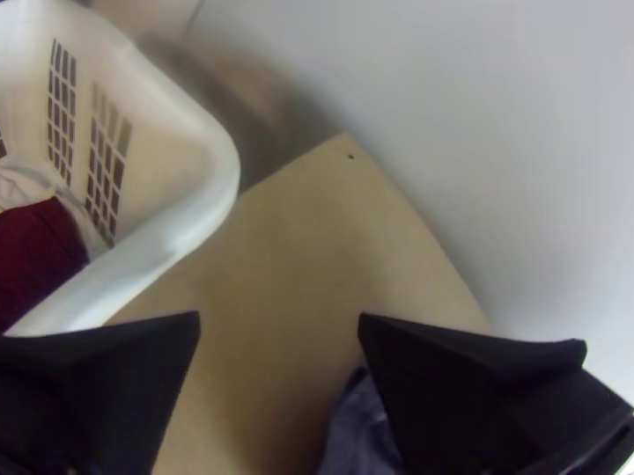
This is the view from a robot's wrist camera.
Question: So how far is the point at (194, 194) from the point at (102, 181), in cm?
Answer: Around 18.6 cm, point to point.

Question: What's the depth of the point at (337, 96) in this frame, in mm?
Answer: 387 mm or so.

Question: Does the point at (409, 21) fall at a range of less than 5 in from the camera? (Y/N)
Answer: N.

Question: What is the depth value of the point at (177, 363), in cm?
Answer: Somewhere near 8.4 cm.

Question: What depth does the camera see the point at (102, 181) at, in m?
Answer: Looks like 0.242 m.

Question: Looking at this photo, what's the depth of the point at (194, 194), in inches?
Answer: 5.4 in from the camera.

